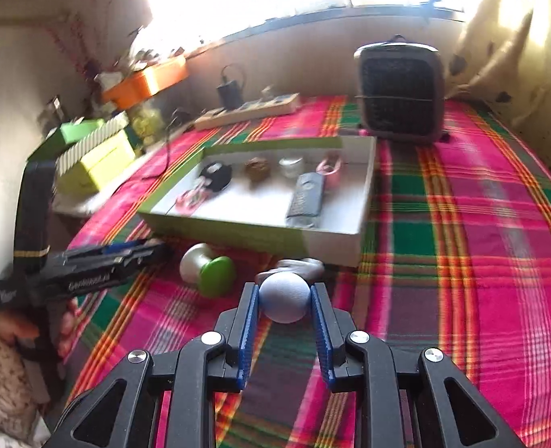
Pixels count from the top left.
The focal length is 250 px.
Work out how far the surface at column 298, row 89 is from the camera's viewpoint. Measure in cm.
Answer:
Approximately 57.9 cm.
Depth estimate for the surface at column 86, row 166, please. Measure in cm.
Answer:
Somewhere near 43.7 cm.
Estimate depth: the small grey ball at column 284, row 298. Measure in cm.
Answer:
It's 11.0 cm away.
